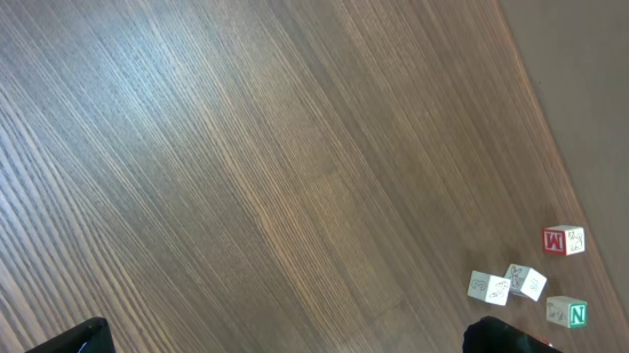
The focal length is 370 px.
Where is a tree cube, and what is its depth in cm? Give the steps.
Pixel: (527, 280)
Opposite edges: (518, 294), (529, 268)
Apparent size = √((529 − 518)² + (294 − 268)²) = 28 px
Physical size ≈ 3.3 cm
Depth = focal length × physical size / apparent size = 370 × 3.3 / 28 = 43.6 cm
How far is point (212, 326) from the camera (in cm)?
34.9
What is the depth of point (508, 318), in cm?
45.5
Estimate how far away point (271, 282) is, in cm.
36.6
